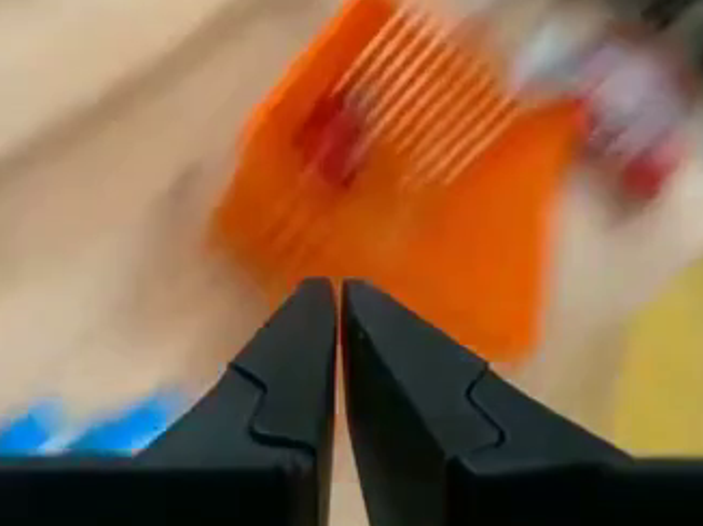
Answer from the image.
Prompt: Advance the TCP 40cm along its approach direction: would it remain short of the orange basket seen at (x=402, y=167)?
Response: No

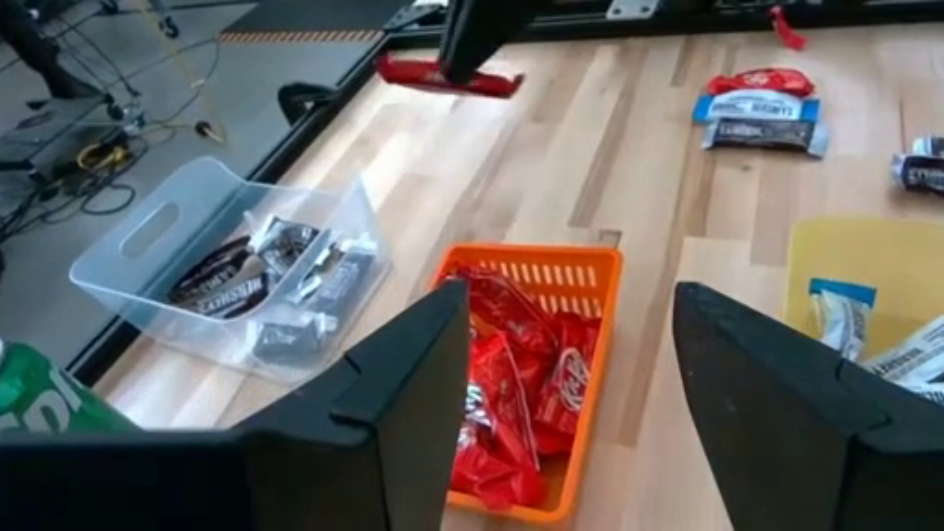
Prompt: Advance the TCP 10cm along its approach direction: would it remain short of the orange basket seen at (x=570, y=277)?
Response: Yes

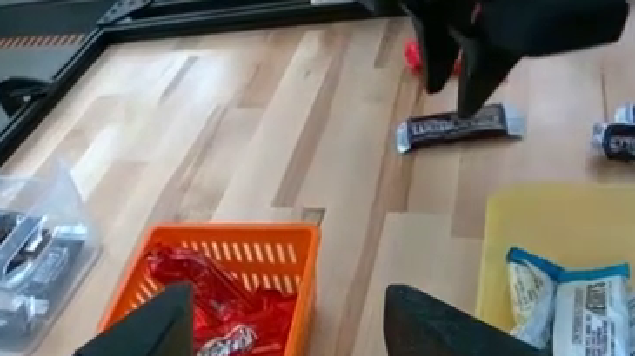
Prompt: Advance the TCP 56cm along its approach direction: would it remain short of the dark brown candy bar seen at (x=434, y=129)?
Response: No

